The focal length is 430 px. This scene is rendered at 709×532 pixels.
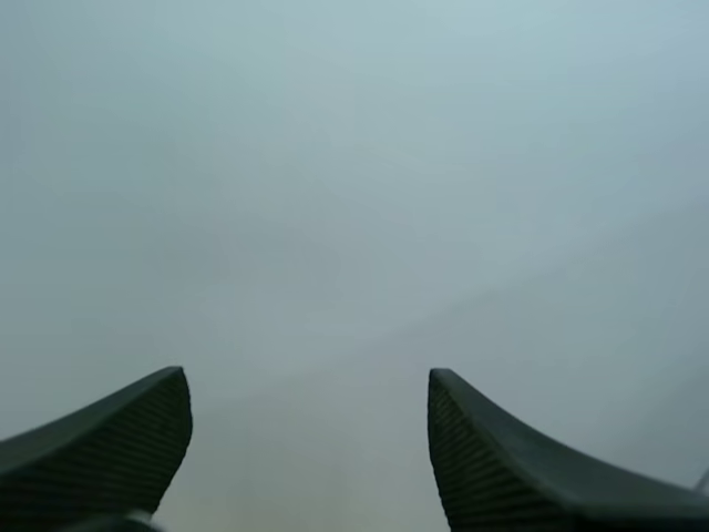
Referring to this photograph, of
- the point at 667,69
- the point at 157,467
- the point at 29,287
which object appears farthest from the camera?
the point at 29,287

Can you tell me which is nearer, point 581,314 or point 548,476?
point 548,476

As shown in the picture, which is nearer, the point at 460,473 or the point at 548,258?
the point at 460,473

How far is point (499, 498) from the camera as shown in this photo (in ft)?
0.23

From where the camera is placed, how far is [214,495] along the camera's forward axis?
1.420 ft

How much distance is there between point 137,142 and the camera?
281mm

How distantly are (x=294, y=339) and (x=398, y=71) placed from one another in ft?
0.70

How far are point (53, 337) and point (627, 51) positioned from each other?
0.47 meters

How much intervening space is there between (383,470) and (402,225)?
25.3 cm

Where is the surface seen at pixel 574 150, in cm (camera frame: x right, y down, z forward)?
(14.7, -8.2, 29.0)

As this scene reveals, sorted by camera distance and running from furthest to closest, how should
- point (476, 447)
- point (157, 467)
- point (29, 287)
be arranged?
1. point (29, 287)
2. point (157, 467)
3. point (476, 447)

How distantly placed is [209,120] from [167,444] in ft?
0.74

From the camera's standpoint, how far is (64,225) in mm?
305

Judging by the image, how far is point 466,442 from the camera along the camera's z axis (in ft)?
0.28

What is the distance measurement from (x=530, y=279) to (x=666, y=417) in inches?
8.36

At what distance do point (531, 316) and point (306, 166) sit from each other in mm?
213

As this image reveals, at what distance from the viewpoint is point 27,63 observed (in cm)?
26.0

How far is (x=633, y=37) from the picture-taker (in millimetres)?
261

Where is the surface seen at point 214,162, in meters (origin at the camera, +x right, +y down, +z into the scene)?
(-0.096, -0.073, 0.288)

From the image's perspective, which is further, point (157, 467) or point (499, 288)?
point (499, 288)

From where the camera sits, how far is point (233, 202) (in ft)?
0.98

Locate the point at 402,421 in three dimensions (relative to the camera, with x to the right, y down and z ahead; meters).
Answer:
(0.041, 0.138, 0.391)

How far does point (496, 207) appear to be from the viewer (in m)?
0.31
